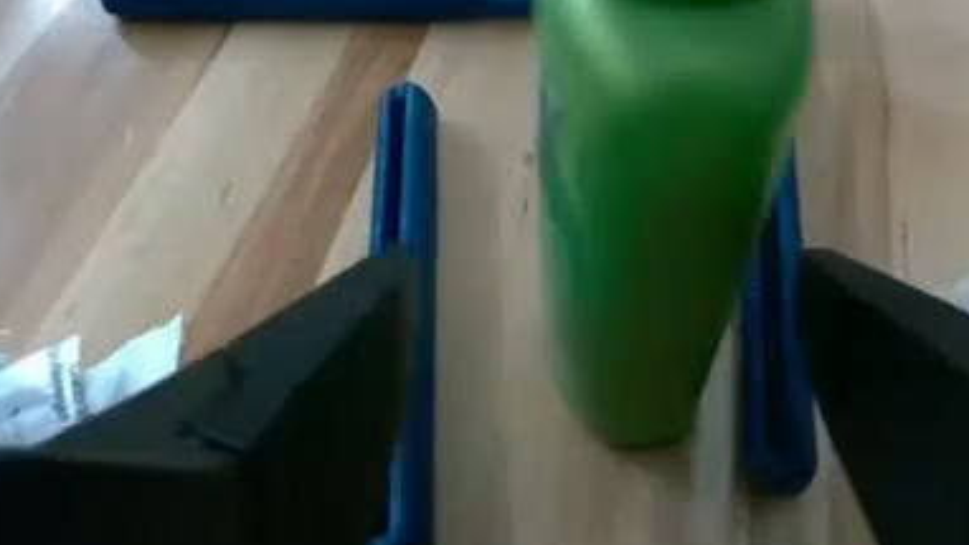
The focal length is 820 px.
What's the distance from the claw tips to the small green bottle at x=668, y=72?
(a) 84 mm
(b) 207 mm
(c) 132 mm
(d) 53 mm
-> d
